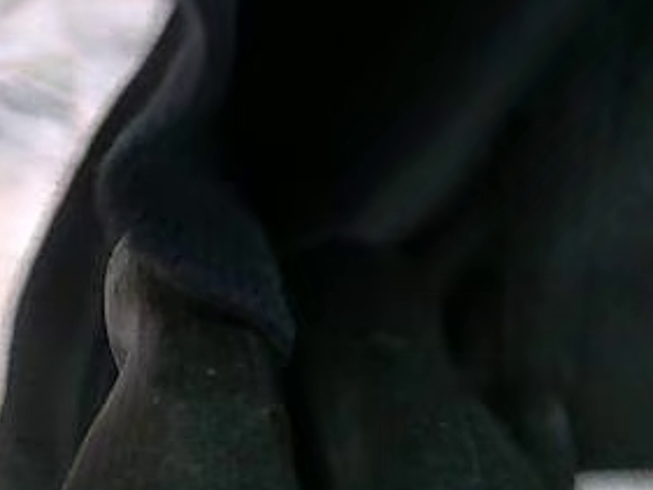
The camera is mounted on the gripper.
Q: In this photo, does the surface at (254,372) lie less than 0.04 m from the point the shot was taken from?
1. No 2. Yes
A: 1. No
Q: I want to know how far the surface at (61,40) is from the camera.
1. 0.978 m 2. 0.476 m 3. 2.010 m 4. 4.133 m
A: 1. 0.978 m
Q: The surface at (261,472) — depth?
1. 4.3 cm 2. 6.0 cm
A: 2. 6.0 cm
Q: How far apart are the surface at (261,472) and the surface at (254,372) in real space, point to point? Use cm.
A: 0.8 cm.
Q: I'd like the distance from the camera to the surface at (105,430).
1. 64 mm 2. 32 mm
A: 1. 64 mm
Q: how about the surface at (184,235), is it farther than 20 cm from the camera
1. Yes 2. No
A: 2. No
